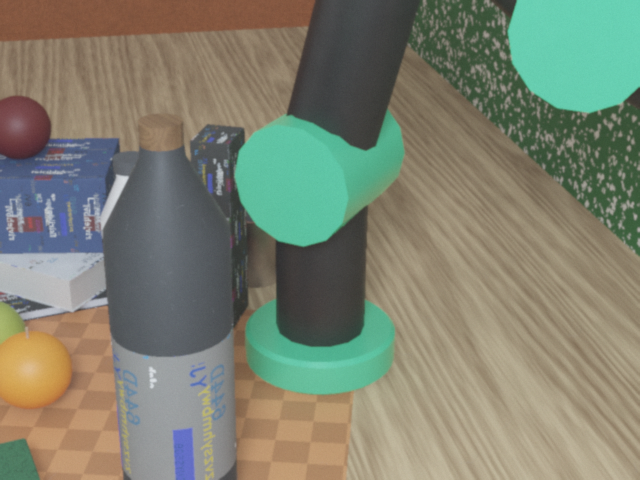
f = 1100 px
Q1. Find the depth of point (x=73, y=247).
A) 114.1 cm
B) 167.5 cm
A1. A

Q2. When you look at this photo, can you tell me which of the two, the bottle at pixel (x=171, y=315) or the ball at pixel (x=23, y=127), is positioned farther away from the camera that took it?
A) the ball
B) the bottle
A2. A

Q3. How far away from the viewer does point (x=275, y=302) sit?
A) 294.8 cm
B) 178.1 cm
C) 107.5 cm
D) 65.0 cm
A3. C

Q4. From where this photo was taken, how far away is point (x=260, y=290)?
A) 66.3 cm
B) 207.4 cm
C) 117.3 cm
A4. C

